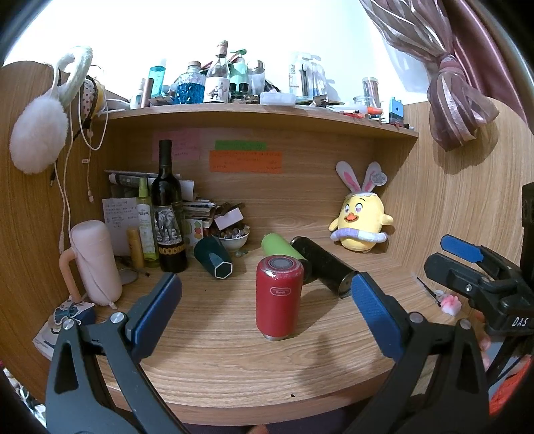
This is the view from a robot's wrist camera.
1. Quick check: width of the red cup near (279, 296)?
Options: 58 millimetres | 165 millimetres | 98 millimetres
58 millimetres
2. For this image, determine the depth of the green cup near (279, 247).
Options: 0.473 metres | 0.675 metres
0.473 metres
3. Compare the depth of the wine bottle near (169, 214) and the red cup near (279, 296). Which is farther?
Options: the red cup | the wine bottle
the wine bottle
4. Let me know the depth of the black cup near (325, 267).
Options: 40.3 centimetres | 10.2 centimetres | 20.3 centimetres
40.3 centimetres
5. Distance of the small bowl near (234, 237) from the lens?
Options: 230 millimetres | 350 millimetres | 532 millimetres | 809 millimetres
532 millimetres
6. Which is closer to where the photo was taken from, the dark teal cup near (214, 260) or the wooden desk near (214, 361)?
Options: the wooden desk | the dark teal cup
the wooden desk
